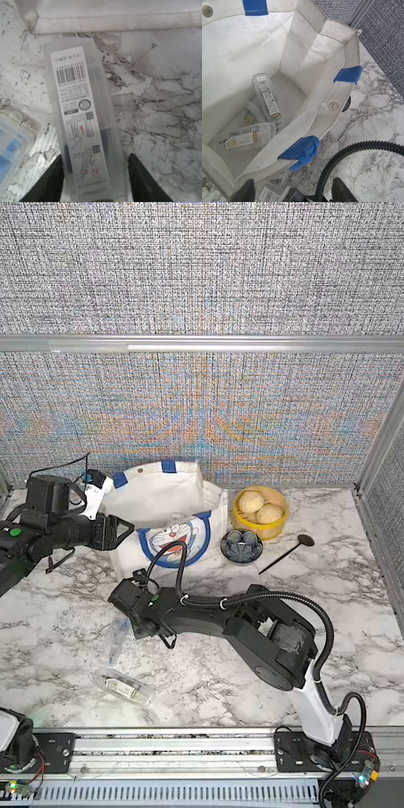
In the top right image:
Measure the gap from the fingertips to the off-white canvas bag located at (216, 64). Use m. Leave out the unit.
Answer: 0.236
